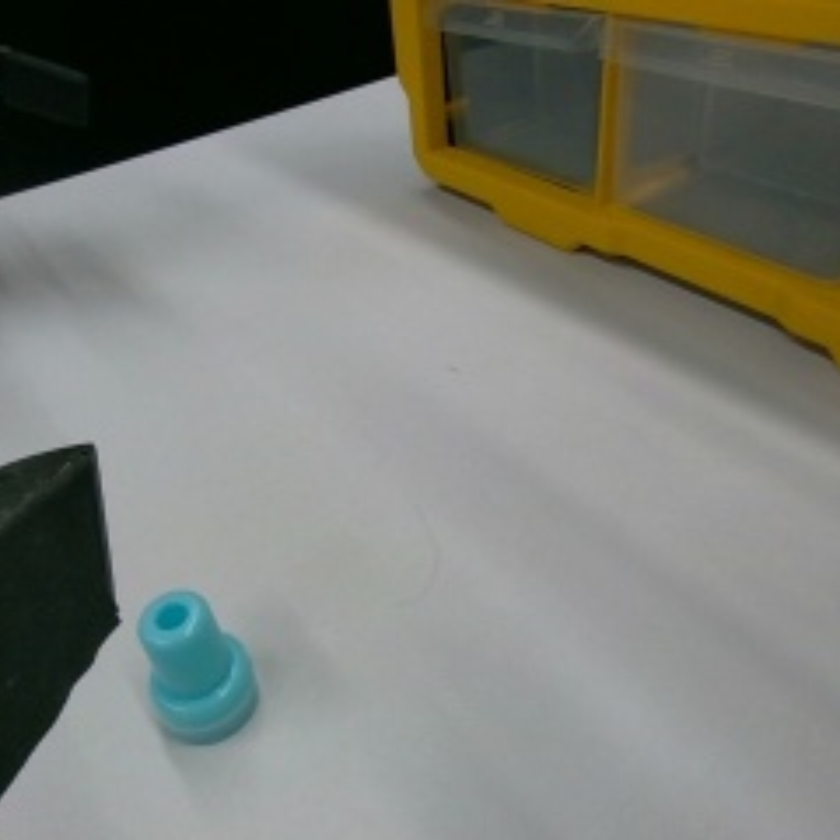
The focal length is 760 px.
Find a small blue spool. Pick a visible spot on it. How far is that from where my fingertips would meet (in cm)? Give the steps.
Where the fingertips would meet: at (468, 464), depth ≈ 11.2 cm
Small blue spool: at (204, 694), depth ≈ 18.6 cm
Forward = object depth − fingertip depth = 18.6 − 11.2 = 7.4 cm
Right of the fingertips ≈ -5.9 cm
Down from the fingertips ≈ 6.1 cm
Distance = √(forward² + right² + down²) = √(7.4² + (-5.9)² + 6.1²) = 11.3 cm
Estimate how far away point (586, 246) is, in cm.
37.4
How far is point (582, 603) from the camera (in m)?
0.21
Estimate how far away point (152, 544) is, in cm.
24.9
